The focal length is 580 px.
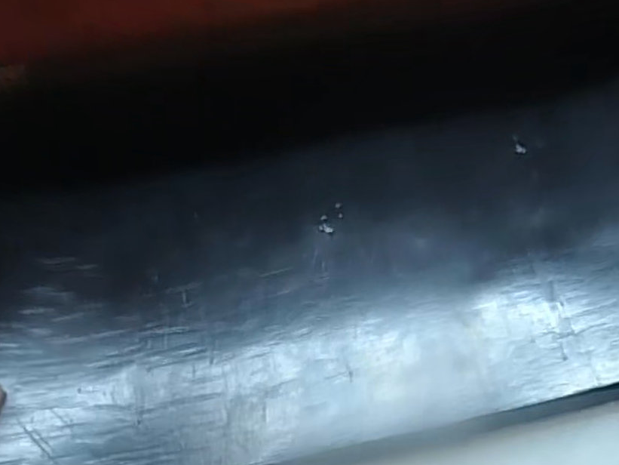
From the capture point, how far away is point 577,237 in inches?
15.21

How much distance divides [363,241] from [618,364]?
189 mm

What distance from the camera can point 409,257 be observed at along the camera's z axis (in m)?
0.403

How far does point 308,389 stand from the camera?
1.201 feet

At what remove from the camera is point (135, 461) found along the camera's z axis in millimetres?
361

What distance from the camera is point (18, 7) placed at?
0.421 m

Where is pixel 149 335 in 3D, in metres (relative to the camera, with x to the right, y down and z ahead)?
(-0.107, 0.072, 0.405)

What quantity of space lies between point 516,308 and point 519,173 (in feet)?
0.368

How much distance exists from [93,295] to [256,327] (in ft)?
0.395

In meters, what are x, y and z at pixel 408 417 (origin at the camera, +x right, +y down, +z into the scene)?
(0.061, 0.115, 0.344)

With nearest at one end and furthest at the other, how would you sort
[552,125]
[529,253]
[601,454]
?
[601,454] < [529,253] < [552,125]

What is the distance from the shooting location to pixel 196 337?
1.311 ft

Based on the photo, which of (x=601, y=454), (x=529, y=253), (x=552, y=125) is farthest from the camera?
(x=552, y=125)

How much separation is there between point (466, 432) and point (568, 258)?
0.460 feet

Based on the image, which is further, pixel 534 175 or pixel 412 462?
pixel 534 175

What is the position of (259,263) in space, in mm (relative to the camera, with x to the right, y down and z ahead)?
(-34, 24, 425)

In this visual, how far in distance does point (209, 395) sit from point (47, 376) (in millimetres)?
106

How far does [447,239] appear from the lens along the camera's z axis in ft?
1.328

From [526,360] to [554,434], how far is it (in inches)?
1.90

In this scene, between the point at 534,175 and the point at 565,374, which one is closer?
the point at 565,374

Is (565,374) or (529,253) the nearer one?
(565,374)

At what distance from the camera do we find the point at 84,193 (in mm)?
476

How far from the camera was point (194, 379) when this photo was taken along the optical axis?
0.385 meters
